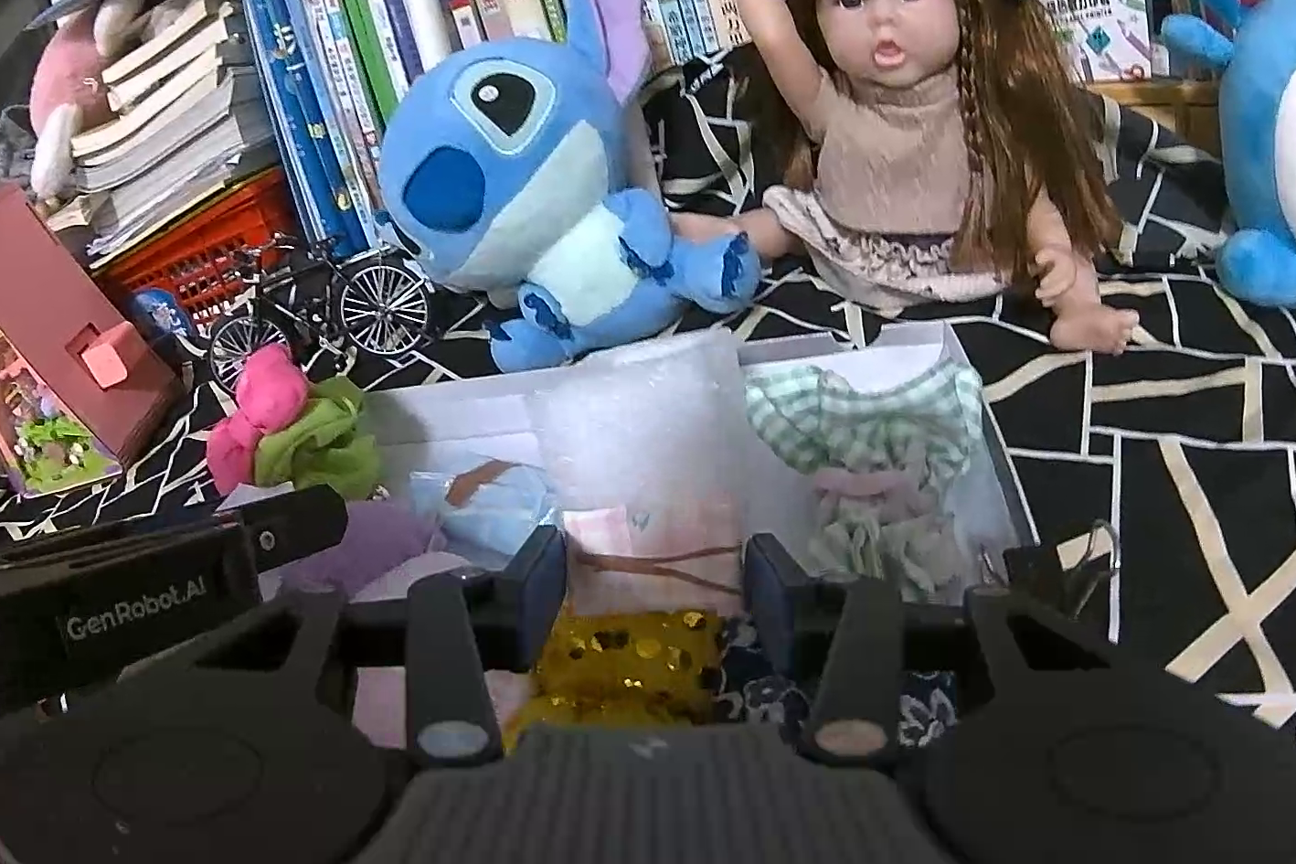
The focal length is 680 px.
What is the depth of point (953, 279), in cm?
31.4
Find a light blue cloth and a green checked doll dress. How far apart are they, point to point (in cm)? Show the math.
Light blue cloth: at (480, 500), depth ~ 26.5 cm
Green checked doll dress: at (864, 418), depth ~ 18.6 cm
Difference in the image plane ~ 13.4 cm
Depth difference = 26.5 - 18.6 = 7.9 cm
Total distance = sqrt(difference in the image plane**2 + depth difference**2) = sqrt(13.4**2 + 7.9**2) = 15.6 cm
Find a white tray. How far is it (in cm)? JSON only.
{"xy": [1003, 494], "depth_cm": 18.2}
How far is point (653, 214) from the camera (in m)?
0.34
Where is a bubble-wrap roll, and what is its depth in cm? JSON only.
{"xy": [634, 418], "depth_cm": 16.2}
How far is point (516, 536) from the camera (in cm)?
24.4
